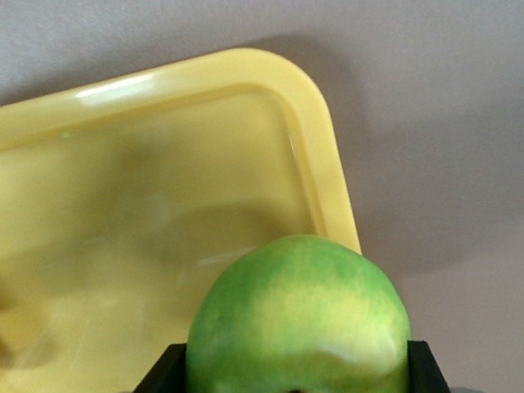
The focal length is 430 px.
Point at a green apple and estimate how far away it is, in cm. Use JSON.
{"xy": [300, 333], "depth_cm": 12.6}
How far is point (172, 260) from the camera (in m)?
0.24
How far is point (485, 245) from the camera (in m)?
0.25
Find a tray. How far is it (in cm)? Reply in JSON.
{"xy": [118, 191], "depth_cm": 21.7}
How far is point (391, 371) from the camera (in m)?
0.13
